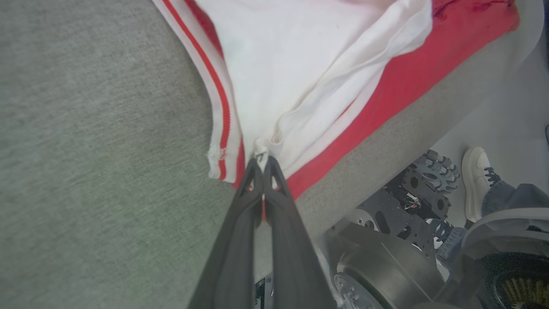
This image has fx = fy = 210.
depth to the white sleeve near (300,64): 12.6 cm
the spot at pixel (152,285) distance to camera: 11.1 cm
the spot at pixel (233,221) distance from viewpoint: 6.8 cm
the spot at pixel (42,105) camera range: 8.8 cm
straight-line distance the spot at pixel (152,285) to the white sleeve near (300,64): 15.0 cm
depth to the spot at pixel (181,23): 10.8 cm
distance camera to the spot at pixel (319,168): 15.0 cm
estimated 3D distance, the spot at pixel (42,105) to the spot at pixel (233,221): 10.1 cm
